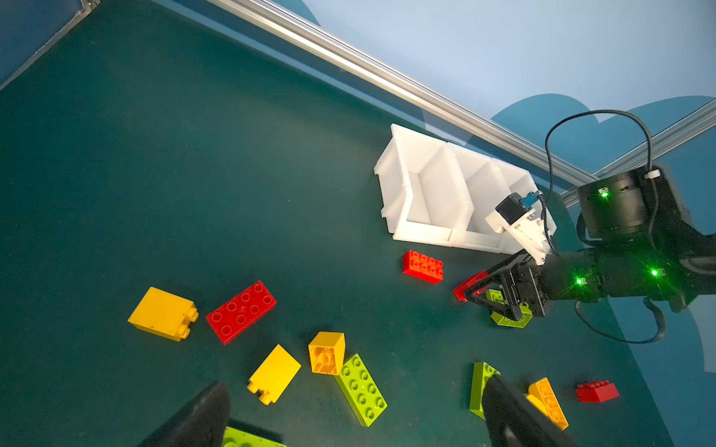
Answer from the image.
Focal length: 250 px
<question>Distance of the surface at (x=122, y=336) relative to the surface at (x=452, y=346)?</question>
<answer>Looks like 384 mm.</answer>
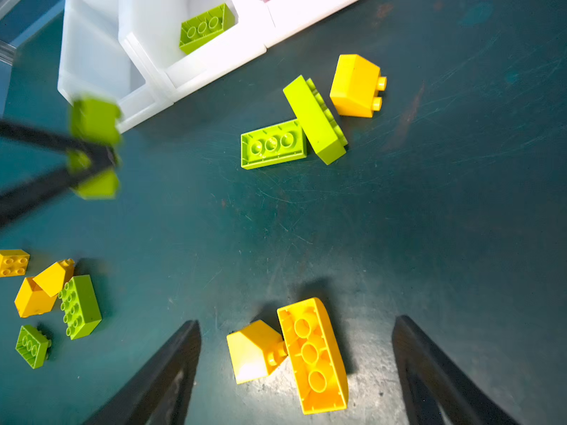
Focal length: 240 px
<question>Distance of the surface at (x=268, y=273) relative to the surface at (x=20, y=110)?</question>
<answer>Looks like 679 mm.</answer>
